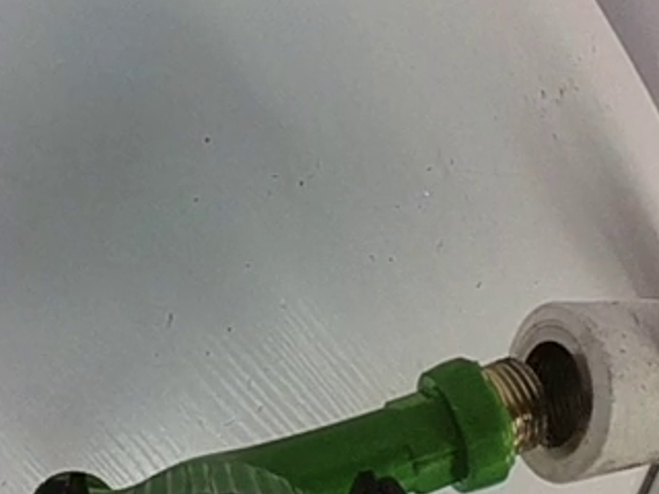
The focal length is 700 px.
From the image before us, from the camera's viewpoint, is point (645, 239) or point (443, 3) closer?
point (443, 3)

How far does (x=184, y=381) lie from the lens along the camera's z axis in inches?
12.33

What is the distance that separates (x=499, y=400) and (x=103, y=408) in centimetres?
21.0

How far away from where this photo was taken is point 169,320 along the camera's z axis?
313 millimetres

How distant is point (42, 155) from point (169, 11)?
0.340 feet

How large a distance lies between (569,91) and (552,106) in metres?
0.032

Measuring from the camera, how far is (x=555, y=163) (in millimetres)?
503

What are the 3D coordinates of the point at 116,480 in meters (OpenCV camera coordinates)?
(-0.090, 0.105, 0.288)

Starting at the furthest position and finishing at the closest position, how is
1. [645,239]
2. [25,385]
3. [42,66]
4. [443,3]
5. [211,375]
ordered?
[645,239] > [443,3] > [211,375] > [42,66] > [25,385]

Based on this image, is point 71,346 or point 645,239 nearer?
point 71,346

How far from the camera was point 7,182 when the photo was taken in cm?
27.6

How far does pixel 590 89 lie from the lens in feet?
1.812

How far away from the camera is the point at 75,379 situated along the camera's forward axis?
0.284 meters

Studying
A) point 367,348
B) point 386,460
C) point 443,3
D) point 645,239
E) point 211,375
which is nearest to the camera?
point 386,460

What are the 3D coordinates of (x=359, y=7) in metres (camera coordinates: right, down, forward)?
(0.020, -0.145, 0.411)

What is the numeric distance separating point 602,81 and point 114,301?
0.458 metres

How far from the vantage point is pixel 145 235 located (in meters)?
0.312

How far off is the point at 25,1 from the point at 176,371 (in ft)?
0.611

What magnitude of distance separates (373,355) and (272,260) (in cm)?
8.0

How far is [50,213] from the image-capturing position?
0.287m

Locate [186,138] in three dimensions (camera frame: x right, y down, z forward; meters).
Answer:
(-0.069, -0.052, 0.330)

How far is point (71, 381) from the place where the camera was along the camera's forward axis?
11.12 inches
